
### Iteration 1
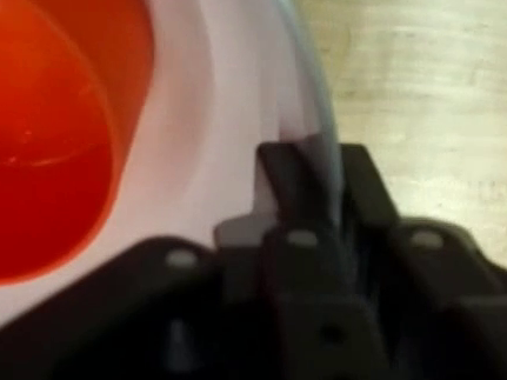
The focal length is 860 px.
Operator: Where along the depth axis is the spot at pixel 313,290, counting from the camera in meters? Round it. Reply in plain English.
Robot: Somewhere near 0.11 m.

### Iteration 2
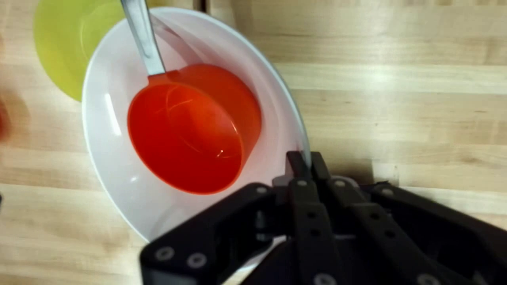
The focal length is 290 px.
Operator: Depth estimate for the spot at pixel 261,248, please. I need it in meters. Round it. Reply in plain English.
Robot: Estimated at 0.12 m.

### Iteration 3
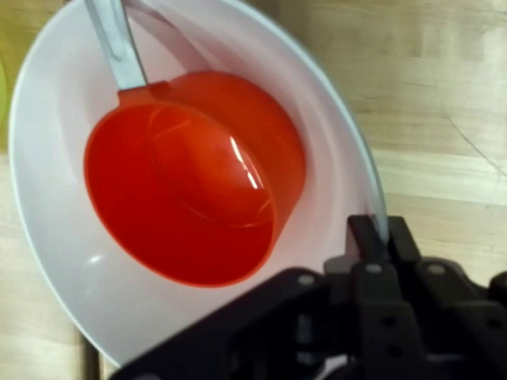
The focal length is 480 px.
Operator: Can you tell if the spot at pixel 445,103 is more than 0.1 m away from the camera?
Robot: Yep
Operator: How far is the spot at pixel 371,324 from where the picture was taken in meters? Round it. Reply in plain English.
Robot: Maybe 0.09 m.
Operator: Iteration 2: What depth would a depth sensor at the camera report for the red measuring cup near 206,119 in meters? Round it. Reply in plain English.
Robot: Maybe 0.22 m.

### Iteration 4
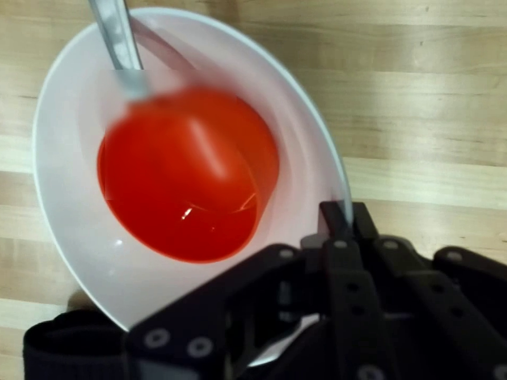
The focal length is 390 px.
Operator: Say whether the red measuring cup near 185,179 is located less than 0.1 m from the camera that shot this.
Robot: Nope
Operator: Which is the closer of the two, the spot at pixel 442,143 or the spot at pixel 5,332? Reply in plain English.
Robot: The spot at pixel 442,143, it seems.
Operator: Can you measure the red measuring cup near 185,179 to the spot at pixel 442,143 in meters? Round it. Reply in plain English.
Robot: My estimate is 0.16 m.
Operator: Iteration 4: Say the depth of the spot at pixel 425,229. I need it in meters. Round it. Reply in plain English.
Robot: Its depth is about 0.24 m.
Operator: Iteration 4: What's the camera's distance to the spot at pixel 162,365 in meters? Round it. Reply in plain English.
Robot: The depth is 0.08 m.
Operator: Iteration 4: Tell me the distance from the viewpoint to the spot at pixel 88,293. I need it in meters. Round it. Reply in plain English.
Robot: 0.23 m or so.
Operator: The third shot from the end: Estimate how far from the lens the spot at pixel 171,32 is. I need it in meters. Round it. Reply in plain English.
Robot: Estimated at 0.17 m.
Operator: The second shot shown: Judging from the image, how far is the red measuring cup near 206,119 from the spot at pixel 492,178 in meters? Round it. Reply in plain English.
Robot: Just about 0.31 m.
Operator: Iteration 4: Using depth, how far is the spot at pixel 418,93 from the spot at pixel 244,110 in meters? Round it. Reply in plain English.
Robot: 0.11 m or so.
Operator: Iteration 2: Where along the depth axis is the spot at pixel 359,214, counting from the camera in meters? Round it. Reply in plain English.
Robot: Somewhere near 0.10 m.
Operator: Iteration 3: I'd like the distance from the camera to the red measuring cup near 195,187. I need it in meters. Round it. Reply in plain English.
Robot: Maybe 0.25 m.
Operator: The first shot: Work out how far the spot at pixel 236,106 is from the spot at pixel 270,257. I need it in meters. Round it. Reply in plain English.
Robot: Best guess: 0.08 m.
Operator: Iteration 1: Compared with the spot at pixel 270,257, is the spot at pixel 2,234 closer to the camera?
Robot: Nope
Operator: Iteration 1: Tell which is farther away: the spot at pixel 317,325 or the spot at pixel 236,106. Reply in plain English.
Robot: The spot at pixel 236,106 lies farther out.
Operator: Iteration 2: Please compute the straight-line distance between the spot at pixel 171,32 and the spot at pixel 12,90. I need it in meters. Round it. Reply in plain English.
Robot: Around 0.30 m.
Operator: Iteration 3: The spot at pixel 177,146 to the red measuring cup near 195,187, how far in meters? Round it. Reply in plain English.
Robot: Estimated: 0.02 m.
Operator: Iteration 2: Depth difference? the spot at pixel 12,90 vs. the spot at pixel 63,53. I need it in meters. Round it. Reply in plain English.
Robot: Depth difference is 0.05 m.
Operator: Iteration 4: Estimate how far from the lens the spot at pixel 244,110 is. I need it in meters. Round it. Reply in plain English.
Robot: 0.20 m.
